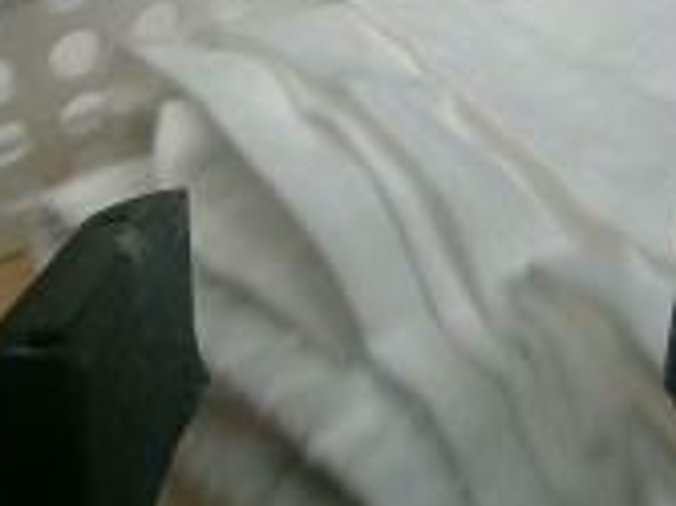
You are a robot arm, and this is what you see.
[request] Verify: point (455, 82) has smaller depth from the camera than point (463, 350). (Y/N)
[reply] N.
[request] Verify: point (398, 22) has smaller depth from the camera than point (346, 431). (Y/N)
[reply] N.
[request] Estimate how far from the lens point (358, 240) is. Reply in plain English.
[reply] 13.4 cm or so.
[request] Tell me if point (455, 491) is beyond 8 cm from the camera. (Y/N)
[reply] Y.
